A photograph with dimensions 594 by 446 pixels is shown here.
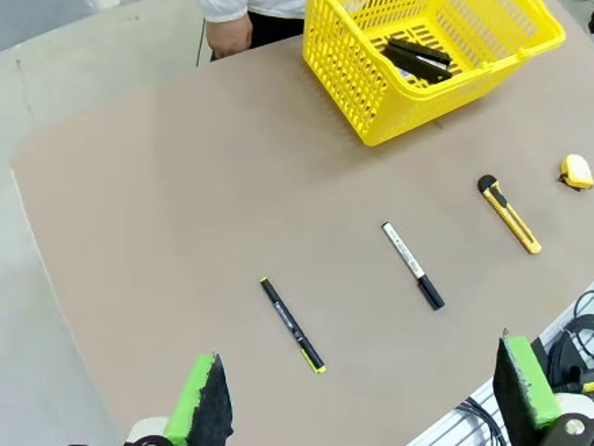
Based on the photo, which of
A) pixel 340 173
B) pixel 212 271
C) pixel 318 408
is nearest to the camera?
pixel 318 408

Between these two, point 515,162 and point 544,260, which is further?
point 515,162

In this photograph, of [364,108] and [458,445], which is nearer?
[364,108]

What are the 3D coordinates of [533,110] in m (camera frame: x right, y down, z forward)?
(0.433, -0.205, 0.816)

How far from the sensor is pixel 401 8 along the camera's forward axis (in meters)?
0.78

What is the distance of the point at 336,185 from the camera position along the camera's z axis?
673 mm

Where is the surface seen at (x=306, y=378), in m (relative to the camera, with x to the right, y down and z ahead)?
(0.010, 0.186, 0.570)

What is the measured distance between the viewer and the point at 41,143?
60.8 cm

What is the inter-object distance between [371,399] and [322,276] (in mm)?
166

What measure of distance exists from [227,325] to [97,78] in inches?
57.63

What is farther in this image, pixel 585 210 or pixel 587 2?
pixel 587 2

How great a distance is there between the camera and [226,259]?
1.983 ft

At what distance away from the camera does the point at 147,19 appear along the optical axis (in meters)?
1.84

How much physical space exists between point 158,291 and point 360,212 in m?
0.29

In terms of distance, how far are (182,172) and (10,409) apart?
1.09 m

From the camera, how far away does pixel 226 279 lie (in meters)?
0.59

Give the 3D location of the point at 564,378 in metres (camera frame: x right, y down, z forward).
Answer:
(0.483, 0.288, 0.774)

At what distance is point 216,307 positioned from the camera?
581 millimetres

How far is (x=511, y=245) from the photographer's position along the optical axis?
0.70 metres

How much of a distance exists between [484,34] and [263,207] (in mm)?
477

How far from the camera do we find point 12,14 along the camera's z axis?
1731 millimetres

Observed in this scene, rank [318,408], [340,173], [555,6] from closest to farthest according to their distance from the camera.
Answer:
[318,408], [340,173], [555,6]

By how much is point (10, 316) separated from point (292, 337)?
1147 millimetres
